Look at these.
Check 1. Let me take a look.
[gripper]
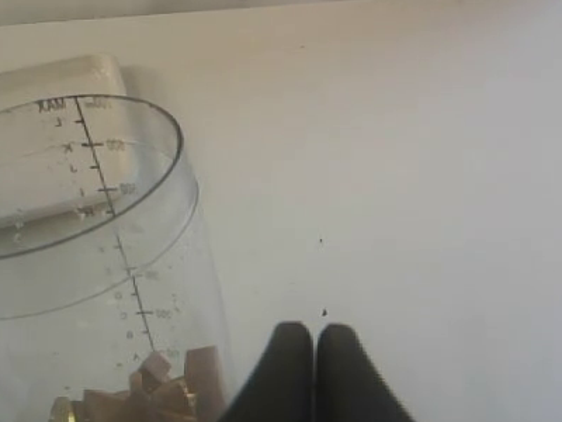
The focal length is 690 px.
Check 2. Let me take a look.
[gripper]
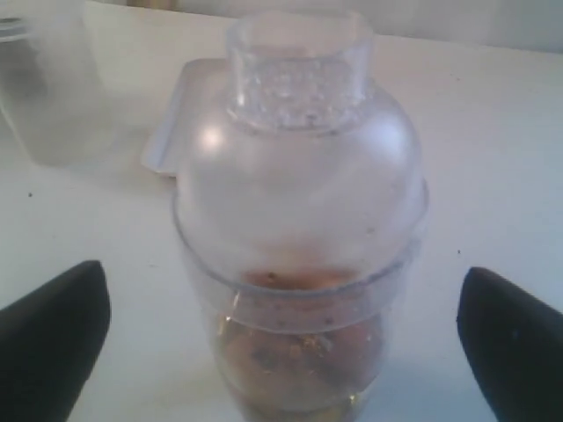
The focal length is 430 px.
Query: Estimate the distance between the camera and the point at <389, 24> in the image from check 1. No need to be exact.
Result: 66 cm
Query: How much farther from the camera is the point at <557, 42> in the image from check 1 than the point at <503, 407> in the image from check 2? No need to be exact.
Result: 49 cm
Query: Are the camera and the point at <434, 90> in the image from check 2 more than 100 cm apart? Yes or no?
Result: No
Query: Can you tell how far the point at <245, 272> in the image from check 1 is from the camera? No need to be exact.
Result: 39 cm
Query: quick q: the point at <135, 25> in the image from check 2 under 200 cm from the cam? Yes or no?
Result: Yes
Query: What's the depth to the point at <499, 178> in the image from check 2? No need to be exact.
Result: 39 cm
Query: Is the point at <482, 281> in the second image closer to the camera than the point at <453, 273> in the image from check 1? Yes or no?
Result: Yes
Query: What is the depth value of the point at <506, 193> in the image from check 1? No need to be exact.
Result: 43 cm
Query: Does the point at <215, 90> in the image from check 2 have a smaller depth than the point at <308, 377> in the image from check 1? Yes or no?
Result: No
